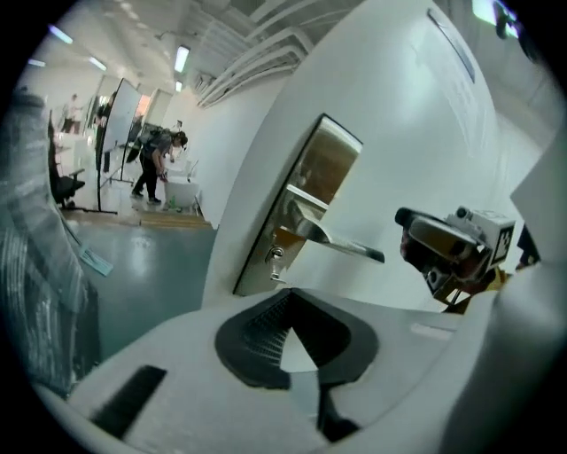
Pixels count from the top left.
Of the handle at <341, 246> and the small key at <276, 260>, the one with the larger depth is the small key.
Pixel <366, 150> is at a depth of 156 mm.
Pixel <221, 151> lies at roughly 2023 mm from the camera.
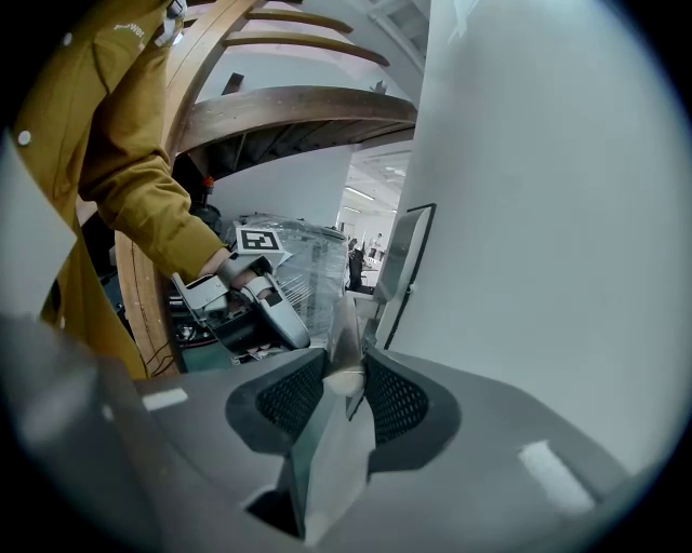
Of pixel <414, 266> and pixel <247, 312>, the one with the larger depth is pixel <247, 312>.
Pixel <235, 165> is at a depth of 1111 mm.
Pixel <353, 279> lies at roughly 2422 mm from the camera.
